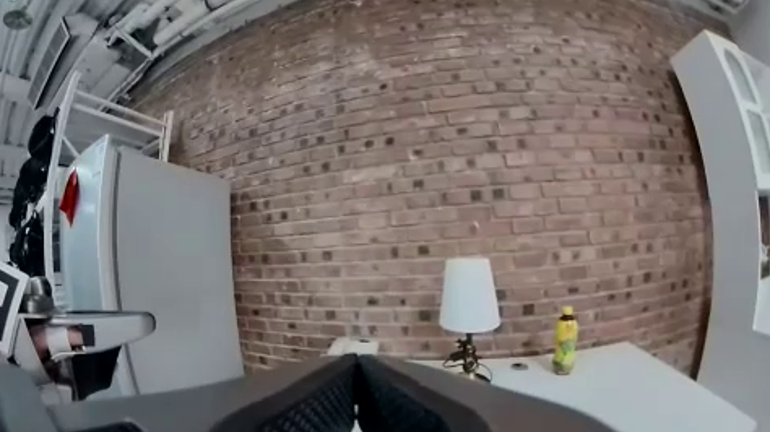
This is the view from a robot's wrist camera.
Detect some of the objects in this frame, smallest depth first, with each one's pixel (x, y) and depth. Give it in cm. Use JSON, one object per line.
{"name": "white table lamp", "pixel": [470, 306], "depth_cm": 55.5}
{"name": "yellow bottle", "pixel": [567, 327], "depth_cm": 55.8}

